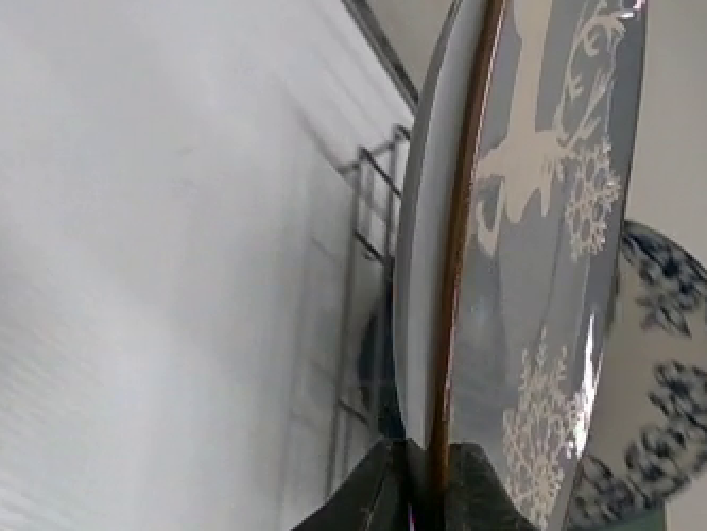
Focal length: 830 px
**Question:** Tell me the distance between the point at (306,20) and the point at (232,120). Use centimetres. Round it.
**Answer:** 13 centimetres.

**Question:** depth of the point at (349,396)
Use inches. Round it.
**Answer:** 19 inches.

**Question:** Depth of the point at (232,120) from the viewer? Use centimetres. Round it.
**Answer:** 45 centimetres.

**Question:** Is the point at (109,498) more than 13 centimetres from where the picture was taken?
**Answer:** Yep.

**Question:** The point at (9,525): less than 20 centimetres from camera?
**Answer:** Nope.

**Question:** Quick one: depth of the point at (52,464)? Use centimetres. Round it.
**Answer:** 30 centimetres.

